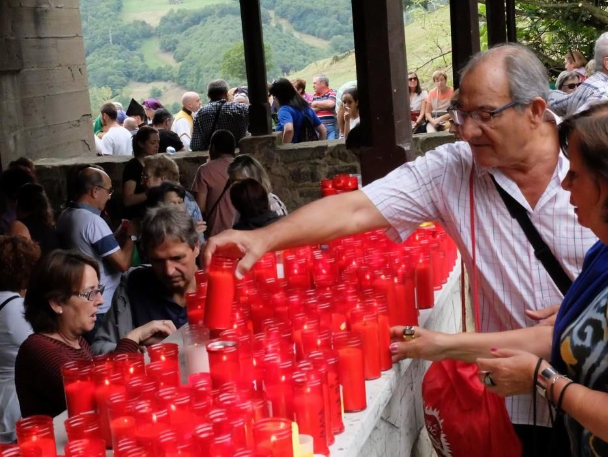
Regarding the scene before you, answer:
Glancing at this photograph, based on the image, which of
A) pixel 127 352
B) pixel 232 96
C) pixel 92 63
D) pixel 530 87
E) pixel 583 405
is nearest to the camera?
pixel 583 405

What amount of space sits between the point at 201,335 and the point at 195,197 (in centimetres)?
449

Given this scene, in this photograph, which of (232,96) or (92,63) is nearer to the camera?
(232,96)

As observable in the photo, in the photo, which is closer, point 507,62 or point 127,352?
point 507,62

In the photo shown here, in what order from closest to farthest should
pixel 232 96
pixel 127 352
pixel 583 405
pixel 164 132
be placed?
pixel 583 405 < pixel 127 352 < pixel 164 132 < pixel 232 96

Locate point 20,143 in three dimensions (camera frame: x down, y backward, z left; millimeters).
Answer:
(-1016, -9680, 3387)

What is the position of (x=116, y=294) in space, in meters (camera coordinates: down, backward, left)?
(0.30, -3.76, 0.87)

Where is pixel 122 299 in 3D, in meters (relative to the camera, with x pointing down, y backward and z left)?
(0.33, -3.75, 0.84)

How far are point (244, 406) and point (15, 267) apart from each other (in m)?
2.50

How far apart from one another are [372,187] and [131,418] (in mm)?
1223

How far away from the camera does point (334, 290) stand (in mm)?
2988

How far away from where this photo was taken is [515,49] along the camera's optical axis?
2.60 m

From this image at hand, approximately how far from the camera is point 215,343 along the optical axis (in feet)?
7.73

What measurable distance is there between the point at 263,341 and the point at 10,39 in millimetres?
8148

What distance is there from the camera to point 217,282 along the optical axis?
2469 mm

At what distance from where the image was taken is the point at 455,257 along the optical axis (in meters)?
4.53

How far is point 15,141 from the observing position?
957 centimetres

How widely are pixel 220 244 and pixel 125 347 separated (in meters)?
0.80

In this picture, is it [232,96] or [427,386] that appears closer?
[427,386]

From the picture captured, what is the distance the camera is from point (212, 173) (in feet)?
23.0

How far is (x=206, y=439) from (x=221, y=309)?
27.9 inches

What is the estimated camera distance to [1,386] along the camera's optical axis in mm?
3873

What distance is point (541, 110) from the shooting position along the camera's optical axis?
8.47 feet
